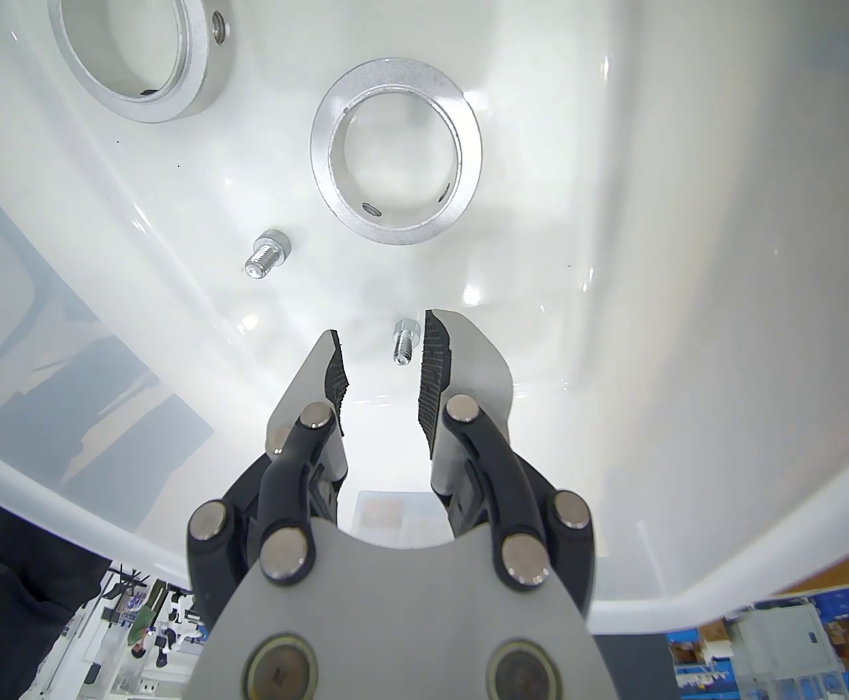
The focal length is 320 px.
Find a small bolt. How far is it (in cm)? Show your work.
Location: (404, 342)
Opposite edges: (406, 318), (406, 364)
Size in pixels = 364 - 318 = 46 px
Actual size ≈ 2.2 cm
Depth = focal length × actual size / size in pixels = 320 × 2.2 / 46 = 15.3 cm
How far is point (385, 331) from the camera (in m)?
0.153
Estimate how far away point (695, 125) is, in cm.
8.5
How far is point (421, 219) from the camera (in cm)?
10.4
